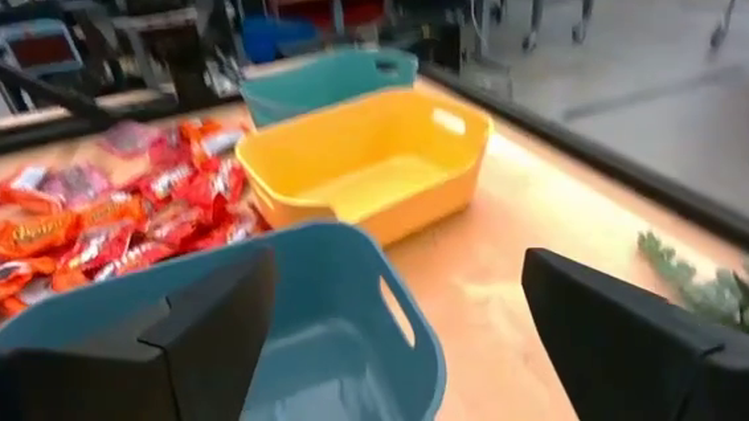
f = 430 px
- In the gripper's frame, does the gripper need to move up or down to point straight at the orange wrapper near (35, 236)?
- Move the gripper down.
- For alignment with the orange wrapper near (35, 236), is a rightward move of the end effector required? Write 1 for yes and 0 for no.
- 0
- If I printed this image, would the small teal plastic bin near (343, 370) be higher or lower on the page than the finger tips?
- The small teal plastic bin near (343, 370) is lower in the image.
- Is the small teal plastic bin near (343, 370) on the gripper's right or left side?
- Left, judging by the image.
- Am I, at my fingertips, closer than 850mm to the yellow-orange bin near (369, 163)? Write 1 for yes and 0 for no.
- 1
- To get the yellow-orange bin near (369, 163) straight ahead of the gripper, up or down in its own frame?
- Move down.
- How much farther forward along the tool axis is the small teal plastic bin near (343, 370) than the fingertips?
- 8.7cm more.
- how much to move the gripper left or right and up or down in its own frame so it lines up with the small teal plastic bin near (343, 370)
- The gripper should go 2.1cm left and 12.1cm down.
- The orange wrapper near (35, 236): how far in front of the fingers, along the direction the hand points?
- Approximately 25.6cm.
